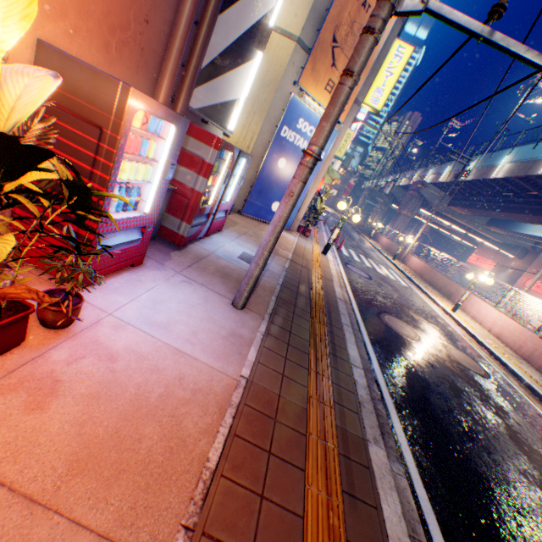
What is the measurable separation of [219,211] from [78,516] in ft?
18.1

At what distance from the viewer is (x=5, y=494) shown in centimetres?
139

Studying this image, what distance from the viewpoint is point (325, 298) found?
21.0ft

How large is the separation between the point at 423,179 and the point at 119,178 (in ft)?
139

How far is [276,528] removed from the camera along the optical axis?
71.1 inches

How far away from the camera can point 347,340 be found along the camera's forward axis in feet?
16.0

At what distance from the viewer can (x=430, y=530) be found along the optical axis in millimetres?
2545

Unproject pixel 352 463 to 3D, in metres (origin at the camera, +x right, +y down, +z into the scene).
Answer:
(0.77, 1.81, 2.55)

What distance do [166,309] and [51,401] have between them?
1.54m

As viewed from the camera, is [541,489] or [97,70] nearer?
[97,70]

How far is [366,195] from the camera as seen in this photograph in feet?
174

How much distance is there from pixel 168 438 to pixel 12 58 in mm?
3213

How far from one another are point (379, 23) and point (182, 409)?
429 centimetres

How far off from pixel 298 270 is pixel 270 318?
10.8 feet

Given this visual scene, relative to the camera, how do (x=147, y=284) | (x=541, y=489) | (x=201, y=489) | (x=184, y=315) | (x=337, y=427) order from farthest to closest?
(x=541, y=489) → (x=147, y=284) → (x=184, y=315) → (x=337, y=427) → (x=201, y=489)

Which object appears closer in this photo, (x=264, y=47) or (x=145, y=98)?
(x=145, y=98)

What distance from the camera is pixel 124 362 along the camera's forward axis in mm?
2391

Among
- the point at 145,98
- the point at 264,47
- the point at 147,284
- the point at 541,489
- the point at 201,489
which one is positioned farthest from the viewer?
the point at 264,47

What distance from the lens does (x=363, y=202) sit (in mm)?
70375

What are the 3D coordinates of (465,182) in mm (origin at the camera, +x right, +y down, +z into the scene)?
(19319, -8797, 26938)

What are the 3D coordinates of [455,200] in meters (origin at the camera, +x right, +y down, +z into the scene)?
(22.73, -8.73, 33.44)

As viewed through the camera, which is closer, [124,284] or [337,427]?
[337,427]

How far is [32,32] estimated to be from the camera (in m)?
2.20
